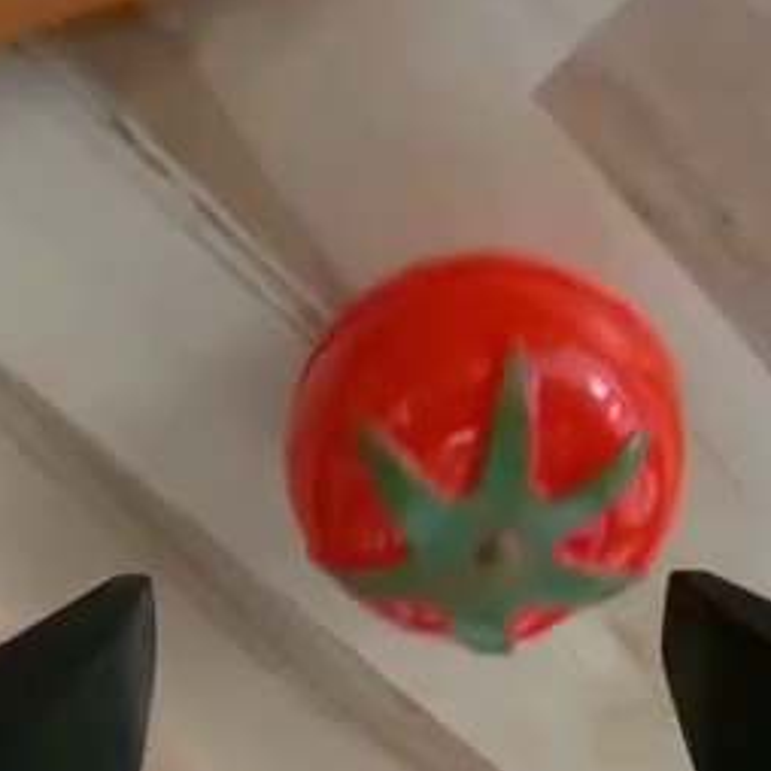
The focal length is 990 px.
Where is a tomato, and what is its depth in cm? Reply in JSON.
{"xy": [487, 441], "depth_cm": 11.5}
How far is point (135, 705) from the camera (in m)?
0.10
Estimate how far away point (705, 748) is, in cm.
9.6
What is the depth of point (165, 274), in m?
0.15
